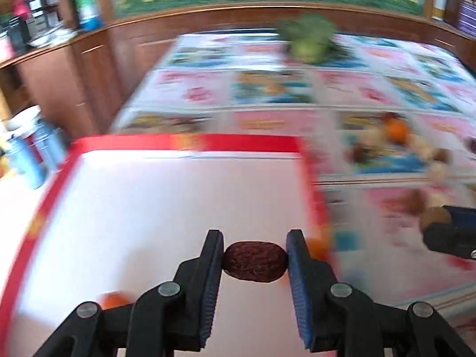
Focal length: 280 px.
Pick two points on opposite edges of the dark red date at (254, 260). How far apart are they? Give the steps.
Physical size ≈ 1.8 cm
Edges: (252, 282), (257, 241)
Apparent size = √((257 − 252)² + (282 − 241)²) = 41 px
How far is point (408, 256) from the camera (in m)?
0.207
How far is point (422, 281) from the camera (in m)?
0.187
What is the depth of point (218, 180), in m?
0.272
